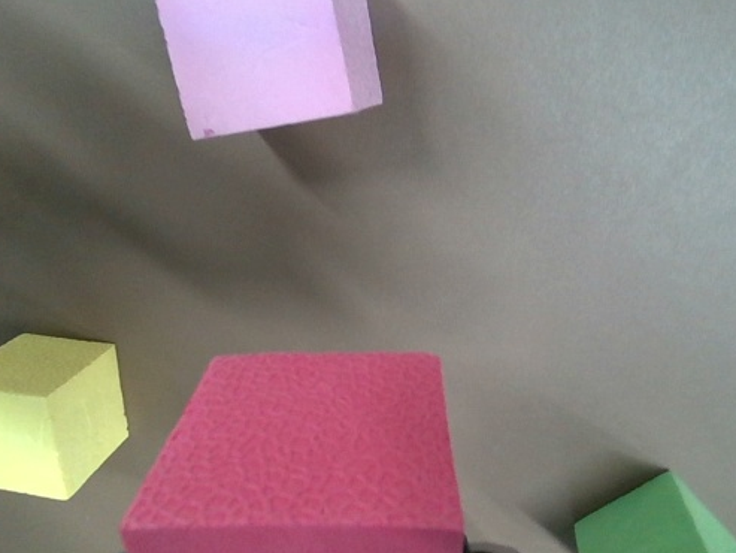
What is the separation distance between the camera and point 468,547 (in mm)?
116

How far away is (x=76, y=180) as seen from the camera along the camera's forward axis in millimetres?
294

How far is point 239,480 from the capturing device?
0.346 ft

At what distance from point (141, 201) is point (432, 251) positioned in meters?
0.148

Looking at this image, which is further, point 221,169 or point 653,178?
point 221,169

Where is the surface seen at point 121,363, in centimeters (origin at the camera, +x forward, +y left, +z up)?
(32.9, 14.2, -5.0)

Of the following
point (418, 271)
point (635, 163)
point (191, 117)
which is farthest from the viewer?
point (418, 271)

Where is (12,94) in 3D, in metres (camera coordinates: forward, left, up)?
(0.284, 0.175, 0.089)

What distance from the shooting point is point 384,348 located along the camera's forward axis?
0.294 meters

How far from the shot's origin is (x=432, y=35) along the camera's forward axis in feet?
0.795

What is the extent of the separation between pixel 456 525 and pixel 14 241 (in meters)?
0.308

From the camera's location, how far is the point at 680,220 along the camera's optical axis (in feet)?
0.814

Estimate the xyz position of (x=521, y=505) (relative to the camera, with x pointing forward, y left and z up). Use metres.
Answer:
(0.312, -0.085, -0.126)

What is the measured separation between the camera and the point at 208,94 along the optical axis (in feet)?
0.683

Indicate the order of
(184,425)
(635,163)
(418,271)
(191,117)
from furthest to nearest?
(418,271), (635,163), (191,117), (184,425)

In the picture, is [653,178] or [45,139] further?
[45,139]

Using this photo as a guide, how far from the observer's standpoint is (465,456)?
30.8cm

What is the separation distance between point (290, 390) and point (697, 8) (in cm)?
21.2

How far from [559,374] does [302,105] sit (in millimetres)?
177

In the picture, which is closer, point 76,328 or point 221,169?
point 221,169

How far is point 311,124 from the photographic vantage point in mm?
264

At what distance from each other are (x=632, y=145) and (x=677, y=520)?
17.3 centimetres

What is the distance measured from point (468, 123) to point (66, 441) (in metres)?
0.250
